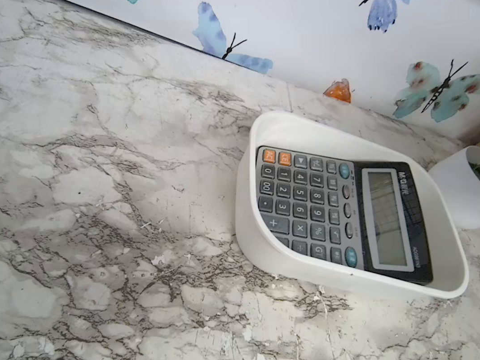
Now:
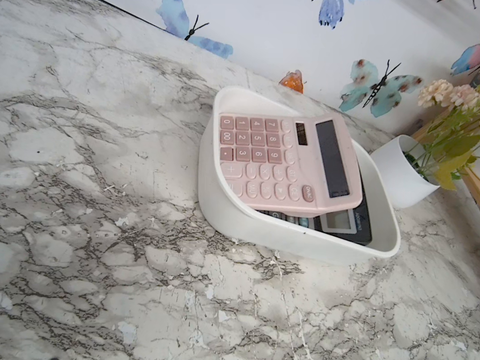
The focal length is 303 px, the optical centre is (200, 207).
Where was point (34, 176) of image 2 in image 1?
[75, 218]
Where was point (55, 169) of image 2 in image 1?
[94, 209]
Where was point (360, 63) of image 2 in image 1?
[417, 66]
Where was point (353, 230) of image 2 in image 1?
[410, 267]
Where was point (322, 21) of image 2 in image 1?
[372, 26]
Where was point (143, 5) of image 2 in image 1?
[179, 28]
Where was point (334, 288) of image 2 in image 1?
[388, 326]
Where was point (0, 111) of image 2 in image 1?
[45, 155]
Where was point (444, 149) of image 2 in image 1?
out of view
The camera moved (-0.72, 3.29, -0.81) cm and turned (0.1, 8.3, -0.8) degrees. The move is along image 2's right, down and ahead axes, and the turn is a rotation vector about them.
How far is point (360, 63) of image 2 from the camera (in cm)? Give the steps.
Match in image 1: (417, 66)
Lens distortion: small, but non-square pixels can throw off triangulation
Depth by eye ~ 53.3 cm
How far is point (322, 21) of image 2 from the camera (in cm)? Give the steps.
Match in image 1: (372, 26)
Lens distortion: small, but non-square pixels can throw off triangulation
Depth by eye ~ 47.6 cm
